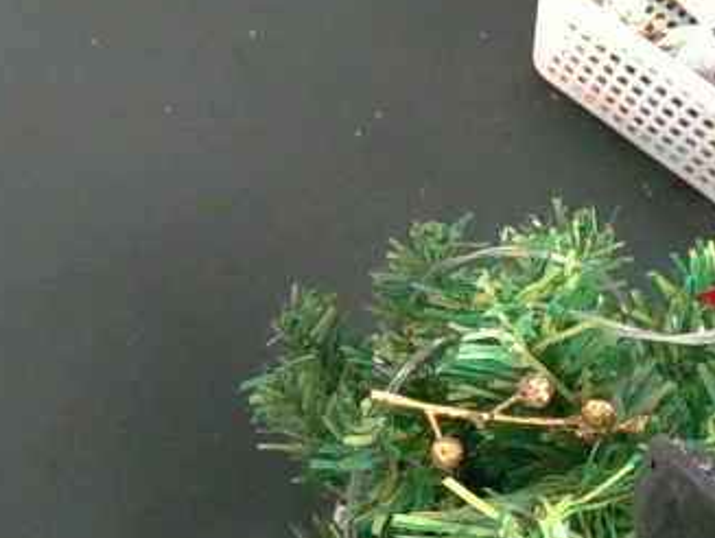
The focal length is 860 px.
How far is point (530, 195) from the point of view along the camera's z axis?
0.555 m

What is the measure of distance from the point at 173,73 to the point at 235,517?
278 mm

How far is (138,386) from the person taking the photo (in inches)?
17.90

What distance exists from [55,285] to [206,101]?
15.4 cm

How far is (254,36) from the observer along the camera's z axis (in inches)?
22.36

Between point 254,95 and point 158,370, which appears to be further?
point 254,95

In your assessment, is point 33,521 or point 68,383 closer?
point 33,521

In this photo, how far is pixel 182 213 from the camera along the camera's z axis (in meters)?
0.502

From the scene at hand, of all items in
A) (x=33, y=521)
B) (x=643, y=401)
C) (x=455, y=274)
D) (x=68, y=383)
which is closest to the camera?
(x=643, y=401)

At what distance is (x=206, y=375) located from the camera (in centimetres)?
46.5

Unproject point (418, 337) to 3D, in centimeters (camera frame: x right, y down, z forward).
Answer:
(1.7, 2.0, 25.8)

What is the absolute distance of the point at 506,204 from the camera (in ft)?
1.798

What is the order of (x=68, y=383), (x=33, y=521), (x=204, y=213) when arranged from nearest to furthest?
(x=33, y=521), (x=68, y=383), (x=204, y=213)

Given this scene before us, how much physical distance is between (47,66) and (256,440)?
27.3cm

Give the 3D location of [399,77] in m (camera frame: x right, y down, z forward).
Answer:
(0.027, -0.128, 0.575)

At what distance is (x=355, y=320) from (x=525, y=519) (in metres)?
0.299

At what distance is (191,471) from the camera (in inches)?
17.41

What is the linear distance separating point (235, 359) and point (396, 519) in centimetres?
28.4

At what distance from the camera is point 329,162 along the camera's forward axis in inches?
21.13

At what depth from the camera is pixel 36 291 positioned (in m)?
0.464

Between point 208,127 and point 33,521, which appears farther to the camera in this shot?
point 208,127

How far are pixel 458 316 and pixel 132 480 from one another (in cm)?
26.4

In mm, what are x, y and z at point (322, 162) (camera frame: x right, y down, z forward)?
(-22, -66, 536)
